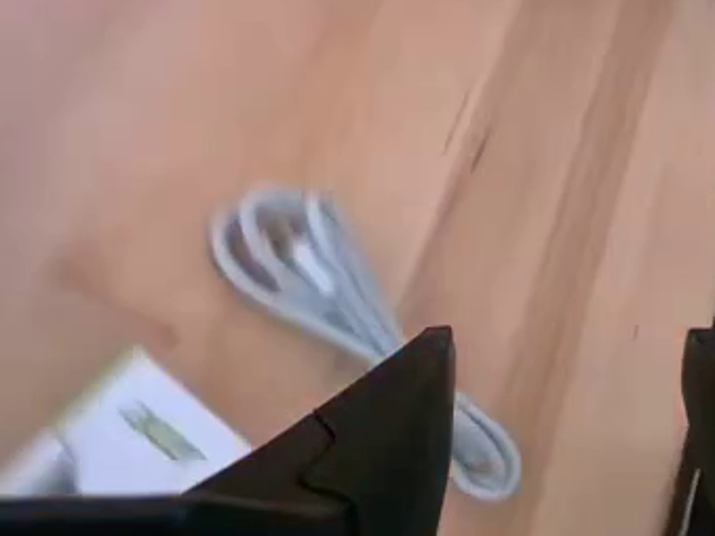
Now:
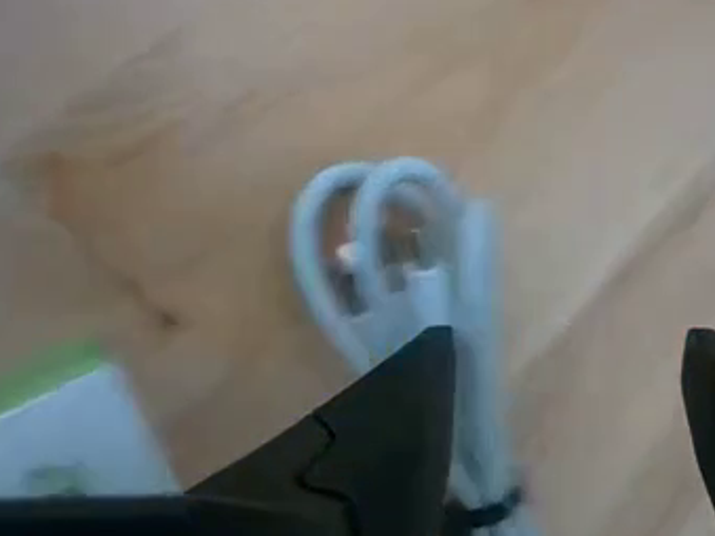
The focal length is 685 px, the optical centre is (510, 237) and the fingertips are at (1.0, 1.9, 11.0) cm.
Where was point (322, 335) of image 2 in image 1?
[261, 309]
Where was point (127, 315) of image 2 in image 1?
[143, 332]
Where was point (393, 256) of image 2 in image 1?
[279, 252]
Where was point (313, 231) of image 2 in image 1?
[226, 248]
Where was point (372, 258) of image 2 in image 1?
[269, 257]
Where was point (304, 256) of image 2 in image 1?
[230, 268]
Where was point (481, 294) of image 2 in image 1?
[334, 258]
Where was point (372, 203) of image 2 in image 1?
[252, 218]
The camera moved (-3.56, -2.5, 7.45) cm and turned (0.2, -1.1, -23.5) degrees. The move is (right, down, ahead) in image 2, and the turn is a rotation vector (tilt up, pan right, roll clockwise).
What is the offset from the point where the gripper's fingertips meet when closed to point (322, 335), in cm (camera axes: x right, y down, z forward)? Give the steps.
Same point in image 1: (261, 309)
Lens distortion: small
Without the rotation = (261, 309) rotated by (-0.2, 1.1, 23.5) degrees = (267, 209)
Parallax in y = 209 - 335 = -126 px
Pixels from centre = 209 - 237 = -28 px
Depth = (focal length * move down - pixels from centre * move ahead) / parallax = (685 * (-2.5) - (-28) * 7.45) / (-126) = (-1712.5 - (-208.6)) / (-126) = -1503.9 / (-126) = 11.9 cm
Right of the camera = (x - centre x) * depth / focal length = (322 - 510) * 11.9 / 685 = -3.3 cm
Down from the camera = (y - centre y) * depth / focal length = (335 - 237) * 11.9 / 685 = 1.7 cm
From the fingertips = (right, down, depth) - fingertips = (-3.3, 1.7, 11.9) - (1.0, 1.9, 11.0) = (-4.3, -0.2, 0.9) cm
Between the fingers? maybe
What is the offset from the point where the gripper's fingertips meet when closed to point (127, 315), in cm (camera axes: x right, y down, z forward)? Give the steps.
Same point in image 1: (143, 332)
Lens distortion: small
Without the rotation = (143, 332) rotated by (-0.2, 1.1, 23.5) degrees = (152, 183)
Parallax in y = 183 - 315 = -132 px
Pixels from centre = 183 - 237 = -54 px
Depth = (focal length * move down - pixels from centre * move ahead) / parallax = (685 * (-2.5) - (-54) * 7.45) / (-132) = (-1712.5 - (-402.3)) / (-132) = -1310.2 / (-132) = 9.9 cm
Right of the camera = (x - centre x) * depth / focal length = (127 - 510) * 9.9 / 685 = -5.5 cm
Down from the camera = (y - centre y) * depth / focal length = (315 - 237) * 9.9 / 685 = 1.1 cm
From the fingertips = (right, down, depth) - fingertips = (-5.5, 1.1, 9.9) - (1.0, 1.9, 11.0) = (-6.5, -0.8, -1.1) cm
Between the fingers? no
